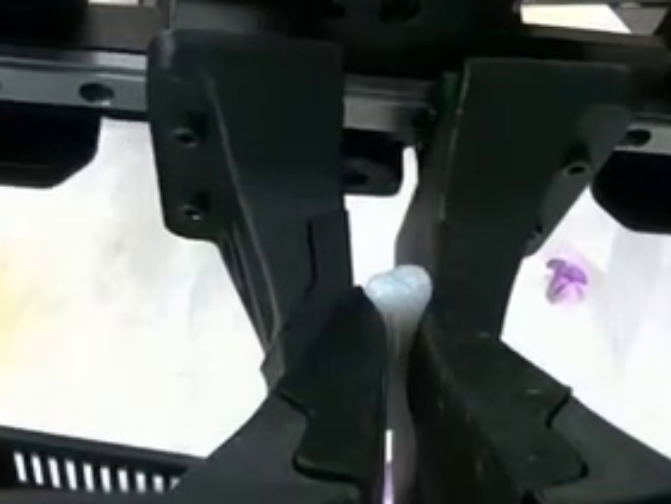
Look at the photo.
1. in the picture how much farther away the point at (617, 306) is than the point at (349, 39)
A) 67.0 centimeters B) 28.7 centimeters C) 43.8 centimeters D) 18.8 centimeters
B)
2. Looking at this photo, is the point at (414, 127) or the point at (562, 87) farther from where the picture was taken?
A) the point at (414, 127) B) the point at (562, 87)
A)
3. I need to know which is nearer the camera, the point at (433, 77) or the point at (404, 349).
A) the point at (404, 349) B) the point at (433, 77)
A)
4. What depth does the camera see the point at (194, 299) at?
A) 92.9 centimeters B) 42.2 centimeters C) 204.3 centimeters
B)
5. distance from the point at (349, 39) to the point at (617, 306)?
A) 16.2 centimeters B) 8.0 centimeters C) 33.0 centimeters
C)
